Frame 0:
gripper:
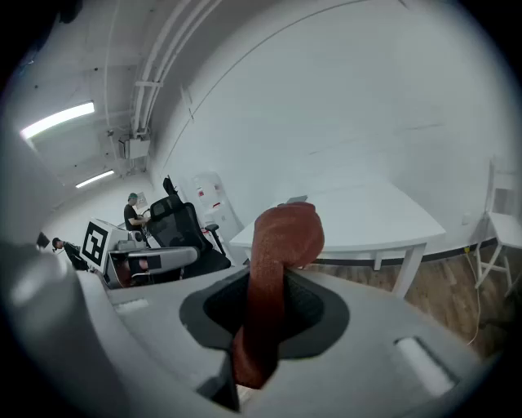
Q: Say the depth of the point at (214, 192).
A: 154.3cm
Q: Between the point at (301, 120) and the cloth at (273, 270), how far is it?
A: 105.6cm
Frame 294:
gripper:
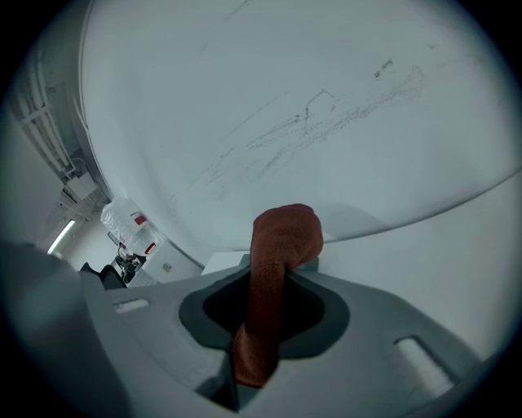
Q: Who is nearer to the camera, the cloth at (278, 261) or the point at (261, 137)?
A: the cloth at (278, 261)
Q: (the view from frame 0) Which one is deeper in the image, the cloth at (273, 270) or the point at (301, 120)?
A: the point at (301, 120)
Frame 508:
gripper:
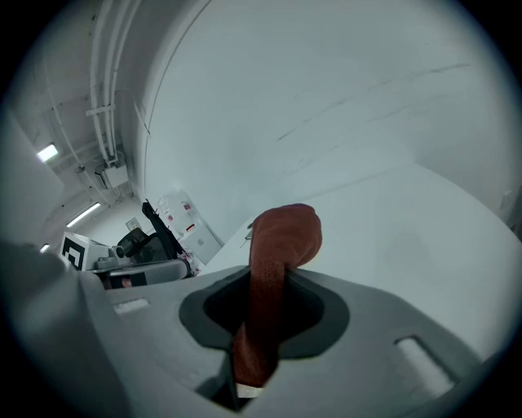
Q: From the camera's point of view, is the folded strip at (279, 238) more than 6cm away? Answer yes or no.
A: yes
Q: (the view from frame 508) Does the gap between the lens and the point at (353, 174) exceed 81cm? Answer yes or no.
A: no
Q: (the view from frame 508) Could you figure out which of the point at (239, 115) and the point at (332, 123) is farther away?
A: the point at (239, 115)
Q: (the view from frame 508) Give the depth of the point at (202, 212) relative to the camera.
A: 122.9cm
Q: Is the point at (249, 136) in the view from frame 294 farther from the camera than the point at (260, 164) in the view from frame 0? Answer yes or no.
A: no
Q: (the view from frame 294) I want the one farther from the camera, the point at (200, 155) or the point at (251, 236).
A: the point at (251, 236)
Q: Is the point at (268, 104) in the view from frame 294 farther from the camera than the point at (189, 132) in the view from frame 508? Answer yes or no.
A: no
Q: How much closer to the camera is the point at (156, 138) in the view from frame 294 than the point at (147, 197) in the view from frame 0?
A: 345.3cm
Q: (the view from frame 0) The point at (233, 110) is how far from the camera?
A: 106.6cm
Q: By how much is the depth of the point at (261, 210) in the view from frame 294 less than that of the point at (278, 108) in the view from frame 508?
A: 25.1cm
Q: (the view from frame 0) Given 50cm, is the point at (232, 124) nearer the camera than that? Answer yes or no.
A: no
